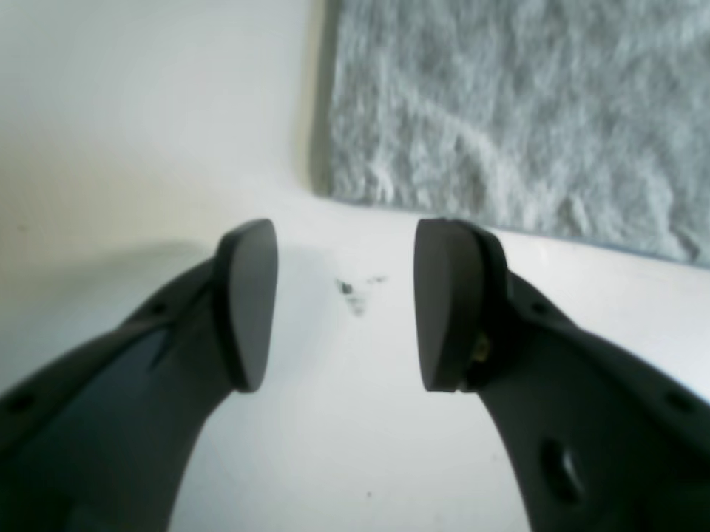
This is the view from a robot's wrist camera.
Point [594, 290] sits 16.6 cm from the camera.
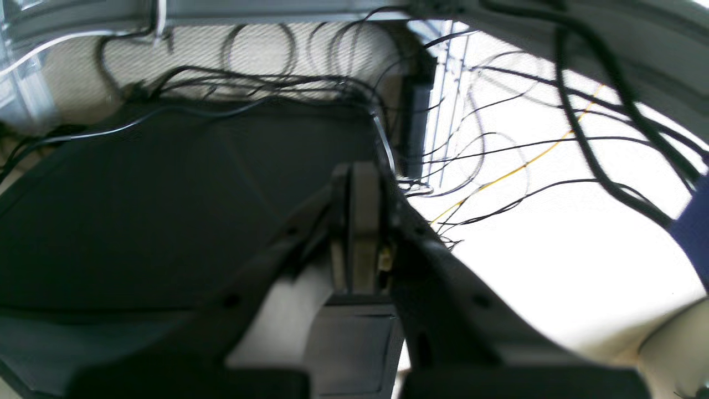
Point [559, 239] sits 77.6 cm from the camera.
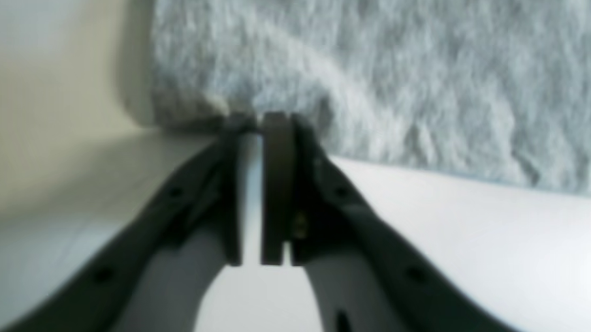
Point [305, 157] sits 9.5 cm from the camera.
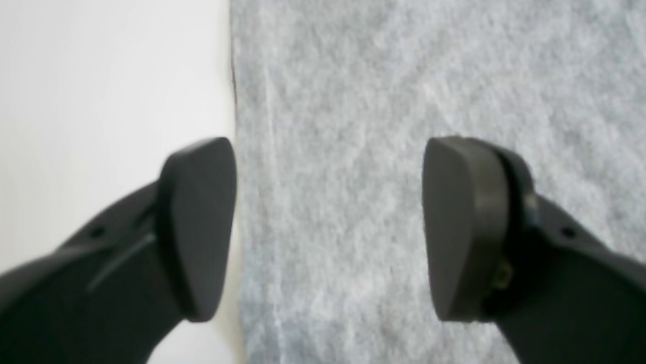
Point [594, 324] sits 6.5 cm from the camera.
